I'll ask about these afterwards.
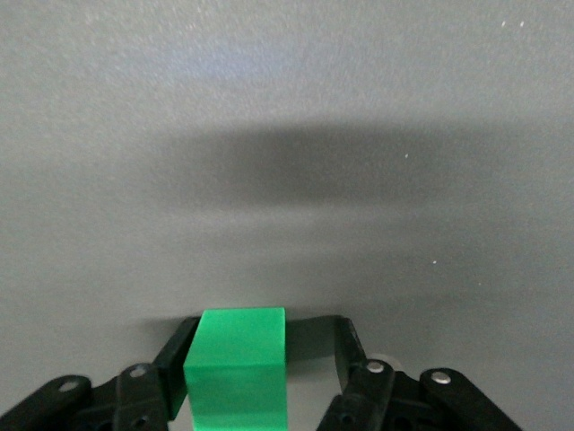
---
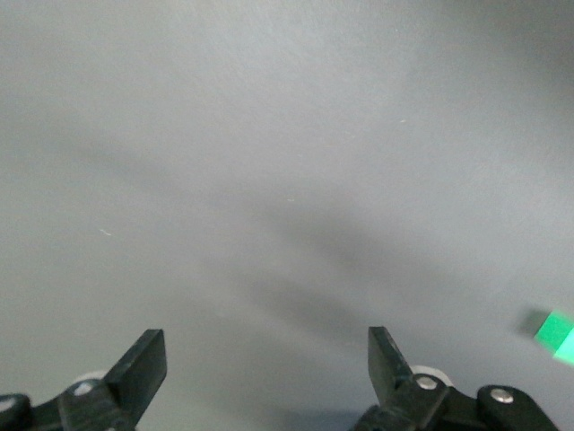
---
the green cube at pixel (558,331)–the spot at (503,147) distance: 22.3 cm
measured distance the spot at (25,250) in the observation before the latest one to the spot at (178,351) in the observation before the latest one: 7.1 cm
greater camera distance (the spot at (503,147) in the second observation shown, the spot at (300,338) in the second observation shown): The spot at (300,338) in the second observation shown
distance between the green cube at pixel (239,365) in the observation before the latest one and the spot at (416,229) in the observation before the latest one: 8.2 cm
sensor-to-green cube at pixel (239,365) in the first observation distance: 12.0 cm
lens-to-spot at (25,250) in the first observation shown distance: 13.3 cm
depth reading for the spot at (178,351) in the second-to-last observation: 13.0 cm
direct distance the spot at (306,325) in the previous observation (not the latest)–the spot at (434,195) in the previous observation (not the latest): 7.4 cm
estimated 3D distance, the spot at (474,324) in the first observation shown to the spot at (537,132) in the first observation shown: 8.0 cm
